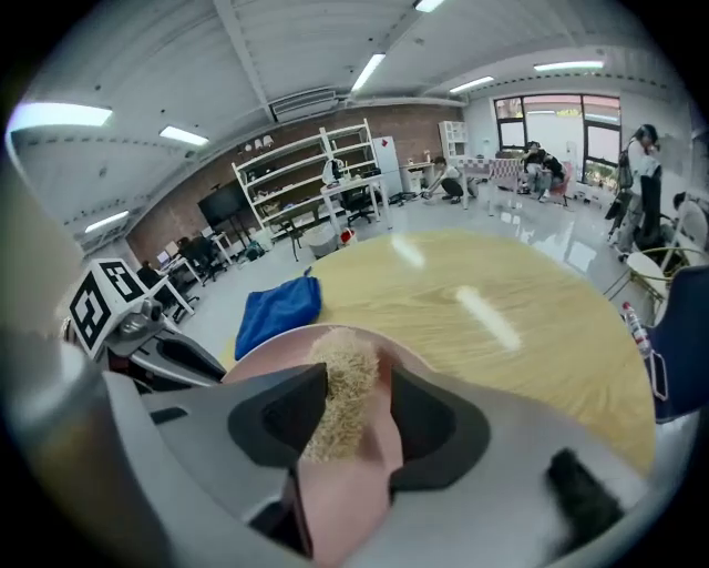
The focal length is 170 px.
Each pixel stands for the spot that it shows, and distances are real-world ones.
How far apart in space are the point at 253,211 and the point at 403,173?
378.0cm

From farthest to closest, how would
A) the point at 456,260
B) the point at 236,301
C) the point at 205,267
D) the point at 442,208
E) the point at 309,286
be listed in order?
the point at 205,267 > the point at 442,208 > the point at 236,301 > the point at 309,286 > the point at 456,260

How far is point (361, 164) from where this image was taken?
3.45 metres

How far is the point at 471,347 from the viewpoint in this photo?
14.0 centimetres

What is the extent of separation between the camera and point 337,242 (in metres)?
2.04

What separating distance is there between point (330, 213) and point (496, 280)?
2.23m

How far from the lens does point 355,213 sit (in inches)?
127.65

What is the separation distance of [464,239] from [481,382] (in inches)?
10.17

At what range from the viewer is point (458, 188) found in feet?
8.39

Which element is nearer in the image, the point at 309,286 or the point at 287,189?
the point at 309,286

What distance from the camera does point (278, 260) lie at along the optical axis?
2754 mm

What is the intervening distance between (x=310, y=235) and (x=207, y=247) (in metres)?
3.11

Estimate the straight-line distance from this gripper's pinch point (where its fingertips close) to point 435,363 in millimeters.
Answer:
90

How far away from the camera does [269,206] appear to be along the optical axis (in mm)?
3420

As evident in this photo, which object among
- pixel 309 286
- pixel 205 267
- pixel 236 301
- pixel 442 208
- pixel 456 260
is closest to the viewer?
pixel 456 260

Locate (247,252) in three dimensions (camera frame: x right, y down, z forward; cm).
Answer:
(-237.4, -70.6, 319.9)

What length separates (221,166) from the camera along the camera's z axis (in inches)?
111.42

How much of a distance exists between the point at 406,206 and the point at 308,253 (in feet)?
7.15

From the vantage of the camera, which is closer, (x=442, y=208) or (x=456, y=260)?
(x=456, y=260)

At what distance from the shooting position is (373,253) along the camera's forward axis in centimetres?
33.1

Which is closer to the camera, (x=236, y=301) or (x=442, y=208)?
(x=236, y=301)

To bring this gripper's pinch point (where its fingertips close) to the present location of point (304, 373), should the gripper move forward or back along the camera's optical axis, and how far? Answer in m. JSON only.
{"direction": "back", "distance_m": 0.025}

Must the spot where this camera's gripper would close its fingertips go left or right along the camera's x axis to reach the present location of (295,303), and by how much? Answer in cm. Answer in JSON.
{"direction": "left", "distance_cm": 9.0}

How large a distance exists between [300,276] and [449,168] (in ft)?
11.18

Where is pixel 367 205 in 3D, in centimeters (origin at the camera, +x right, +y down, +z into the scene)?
(17.4, -146.1, 291.3)

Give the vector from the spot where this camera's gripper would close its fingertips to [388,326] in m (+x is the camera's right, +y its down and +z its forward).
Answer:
(0.043, -0.004, 0.084)

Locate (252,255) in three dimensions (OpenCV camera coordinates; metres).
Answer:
(-2.274, -0.633, 3.229)
